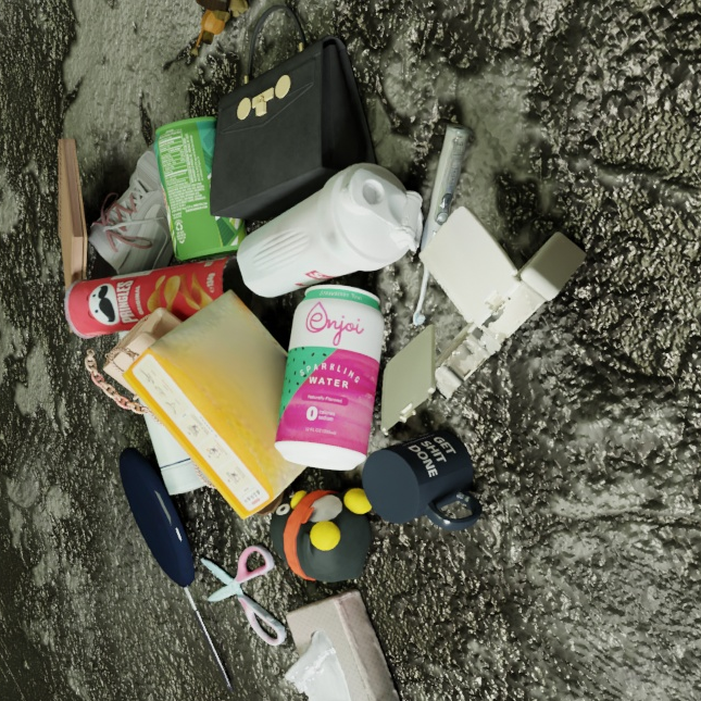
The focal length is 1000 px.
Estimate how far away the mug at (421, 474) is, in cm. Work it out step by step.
Opposite edges: (361, 480), (473, 480)
Physical span across the line of sight ≈ 10.4 cm
Apparent span = 473 - 361 = 112 px
Depth = focal length * physical span / apparent span = 1000 * 10.4 / 112 = 92.9 cm
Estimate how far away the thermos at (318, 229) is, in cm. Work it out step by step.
Opposite edges: (246, 286), (413, 191)
Physical span across the line of sight ≈ 18.5 cm
Apparent span = sqrt((413 - 246)^2 + (286 - 191)^2) = 192 px
Depth = focal length * physical span / apparent span = 1000 * 18.5 / 192 = 96.4 cm
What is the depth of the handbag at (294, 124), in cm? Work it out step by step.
Opposite edges: (276, 5), (276, 216)
Physical span across the line of sight ≈ 21.2 cm
Apparent span = 216 - 5 = 211 px
Depth = focal length * physical span / apparent span = 1000 * 21.2 / 211 = 100.5 cm
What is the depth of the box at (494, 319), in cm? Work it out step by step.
Opposite edges: (381, 430), (572, 240)
Physical span across the line of sight ≈ 20.9 cm
Apparent span = sqrt((572 - 381)^2 + (430 - 240)^2) = 269 px
Depth = focal length * physical span / apparent span = 1000 * 20.9 / 269 = 77.7 cm
